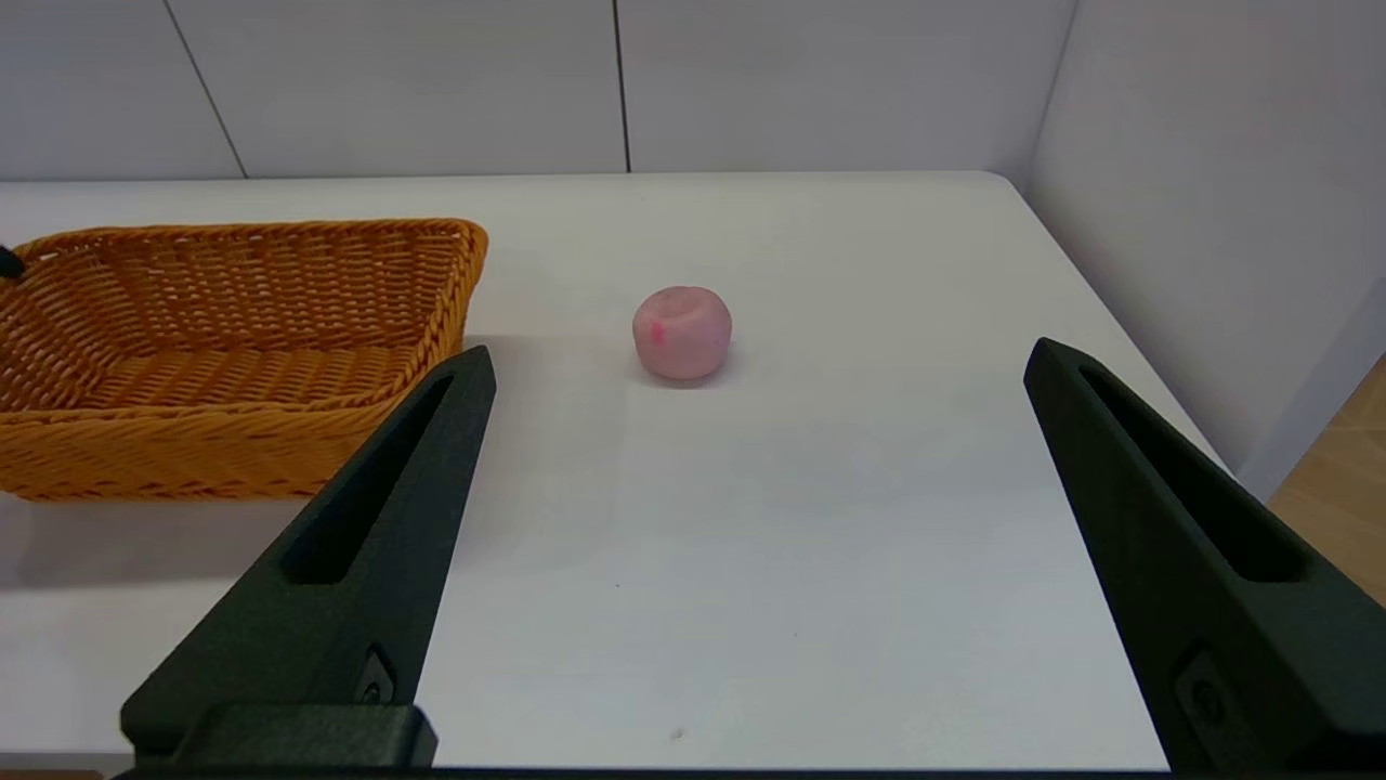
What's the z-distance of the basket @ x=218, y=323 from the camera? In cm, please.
about 45.4 centimeters
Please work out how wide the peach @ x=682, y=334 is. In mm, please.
about 58 millimeters
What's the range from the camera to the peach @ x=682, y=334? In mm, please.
about 401 millimeters
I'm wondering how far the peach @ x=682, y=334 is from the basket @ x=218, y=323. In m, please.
about 0.309 meters
